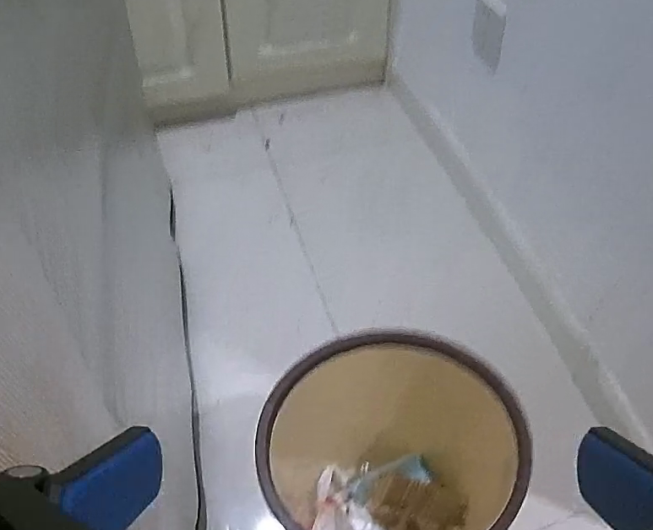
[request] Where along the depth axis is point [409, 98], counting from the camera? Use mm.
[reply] 1286 millimetres
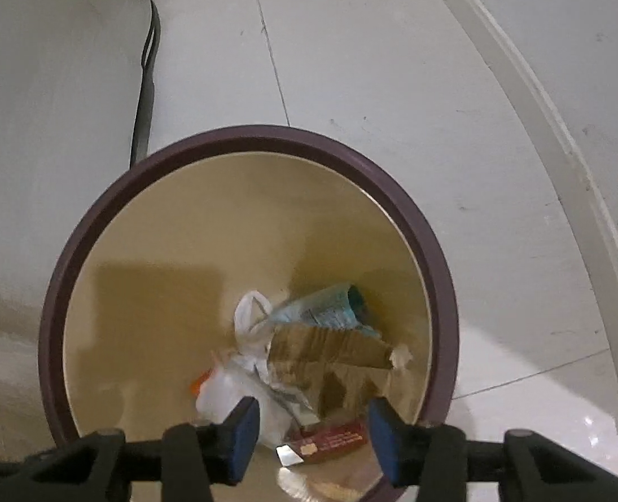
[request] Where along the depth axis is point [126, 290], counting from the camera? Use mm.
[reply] 287 millimetres
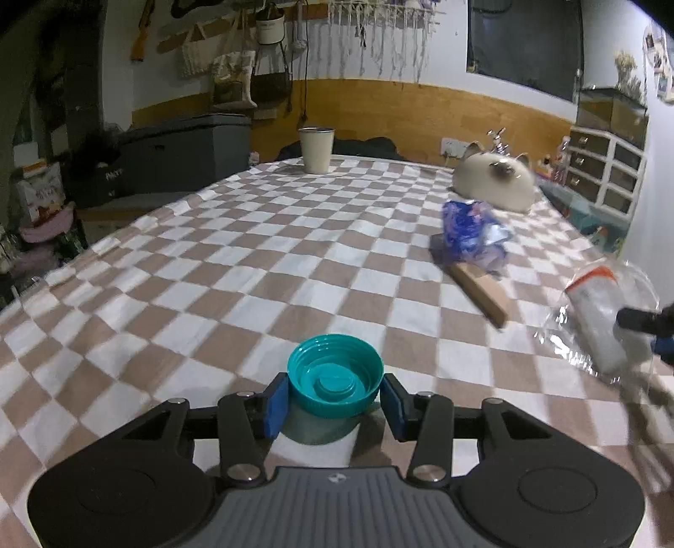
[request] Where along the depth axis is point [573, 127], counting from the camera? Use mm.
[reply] 873 millimetres
